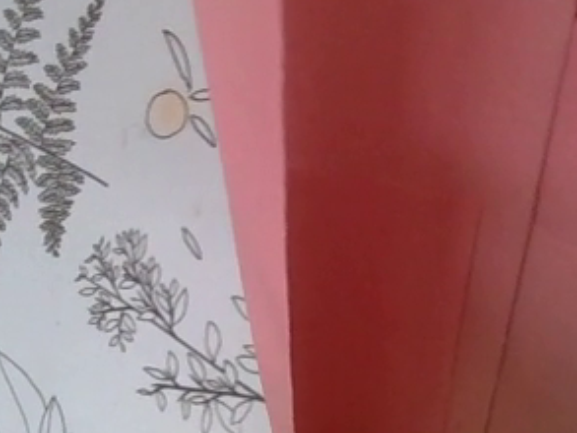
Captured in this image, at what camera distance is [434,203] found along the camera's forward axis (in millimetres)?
89

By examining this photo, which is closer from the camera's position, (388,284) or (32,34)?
(388,284)

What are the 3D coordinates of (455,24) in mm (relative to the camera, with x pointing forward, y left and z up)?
(90, -20, 22)

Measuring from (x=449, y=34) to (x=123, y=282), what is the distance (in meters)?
0.064

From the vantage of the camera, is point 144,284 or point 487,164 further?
point 144,284

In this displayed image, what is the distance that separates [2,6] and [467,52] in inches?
3.91

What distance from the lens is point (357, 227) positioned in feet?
0.304

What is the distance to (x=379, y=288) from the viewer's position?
9.2 centimetres

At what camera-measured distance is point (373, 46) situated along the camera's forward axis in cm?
9.3

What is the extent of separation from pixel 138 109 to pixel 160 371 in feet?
0.138

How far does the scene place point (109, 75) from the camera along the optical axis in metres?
0.130

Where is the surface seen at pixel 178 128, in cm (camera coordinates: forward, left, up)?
(12.0, 1.7, 1.4)

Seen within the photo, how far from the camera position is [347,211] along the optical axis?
9.3cm

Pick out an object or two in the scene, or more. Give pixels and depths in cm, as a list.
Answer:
- pink paper (440, 109): 8.9 cm

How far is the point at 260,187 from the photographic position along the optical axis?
4.04 inches

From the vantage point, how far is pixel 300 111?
0.095 metres

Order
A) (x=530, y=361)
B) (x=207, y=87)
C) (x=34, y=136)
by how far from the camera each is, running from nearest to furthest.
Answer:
(x=530, y=361), (x=207, y=87), (x=34, y=136)

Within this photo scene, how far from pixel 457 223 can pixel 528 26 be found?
0.024 meters
